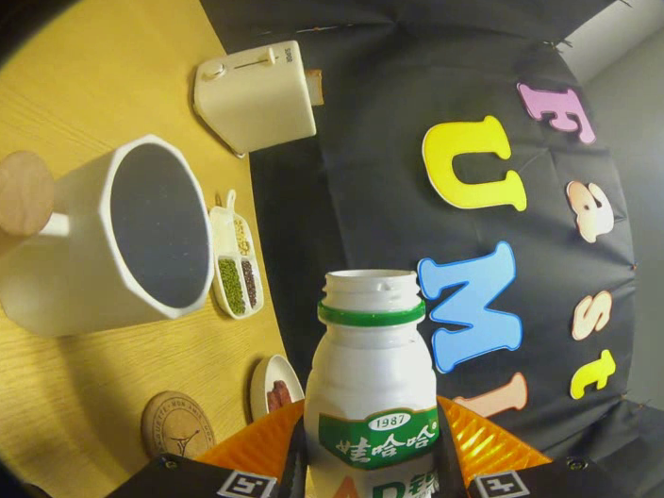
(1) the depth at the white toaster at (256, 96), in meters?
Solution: 0.403
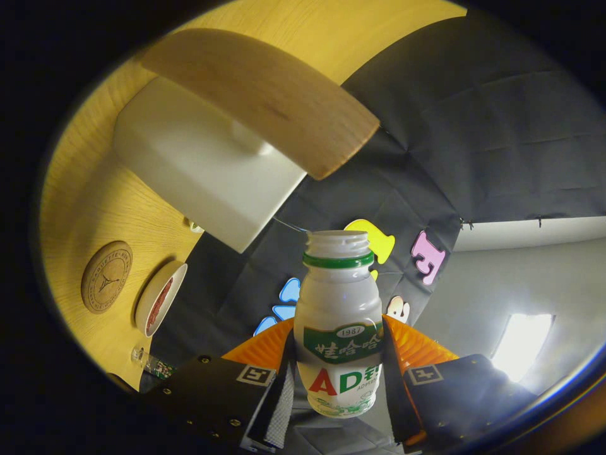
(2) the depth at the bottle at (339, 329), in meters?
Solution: 0.095
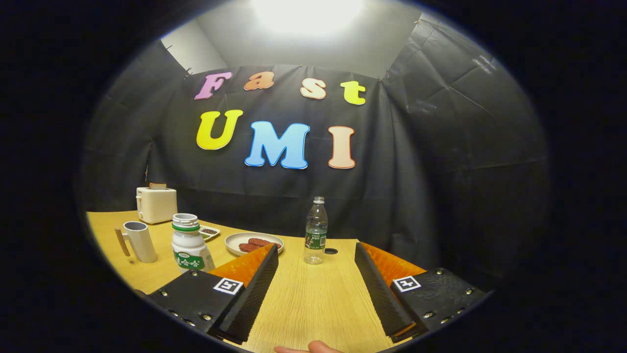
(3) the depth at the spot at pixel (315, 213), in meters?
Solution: 0.417
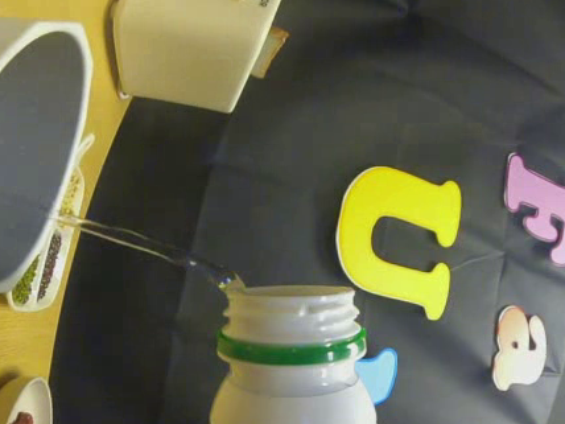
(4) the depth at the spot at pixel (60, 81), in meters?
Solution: 0.113
